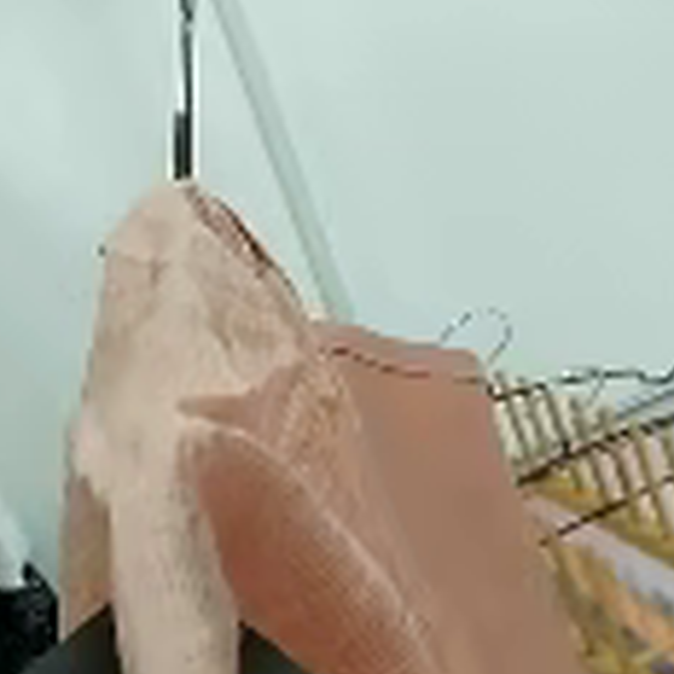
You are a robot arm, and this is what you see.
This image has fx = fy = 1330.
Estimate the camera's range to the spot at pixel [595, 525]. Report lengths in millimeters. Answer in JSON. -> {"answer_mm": 985}
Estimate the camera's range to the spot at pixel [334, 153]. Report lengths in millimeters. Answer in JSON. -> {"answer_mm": 1093}
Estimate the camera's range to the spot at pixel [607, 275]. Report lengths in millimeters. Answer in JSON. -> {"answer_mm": 1182}
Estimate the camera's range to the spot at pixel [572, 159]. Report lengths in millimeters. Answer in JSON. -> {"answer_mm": 1152}
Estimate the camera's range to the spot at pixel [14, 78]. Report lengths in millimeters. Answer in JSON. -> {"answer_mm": 1018}
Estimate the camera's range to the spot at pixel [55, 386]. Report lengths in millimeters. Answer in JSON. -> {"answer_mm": 1074}
